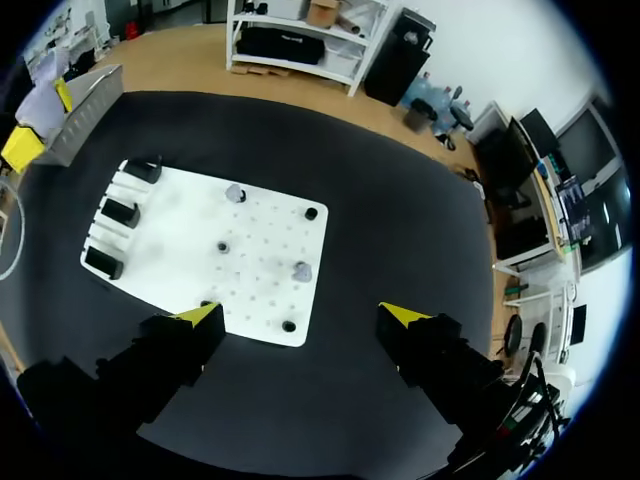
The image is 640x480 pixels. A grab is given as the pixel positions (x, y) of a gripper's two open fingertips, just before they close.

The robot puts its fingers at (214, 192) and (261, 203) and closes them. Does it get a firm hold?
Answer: Yes

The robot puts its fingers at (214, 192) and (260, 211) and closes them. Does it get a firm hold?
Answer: Yes

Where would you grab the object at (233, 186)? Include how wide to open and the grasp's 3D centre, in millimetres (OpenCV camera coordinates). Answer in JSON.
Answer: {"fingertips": [[209, 198], [262, 205]], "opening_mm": 59, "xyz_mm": [-77, -33, 215]}

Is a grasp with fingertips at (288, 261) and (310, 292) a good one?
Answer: Yes

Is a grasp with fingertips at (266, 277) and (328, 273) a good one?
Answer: Yes

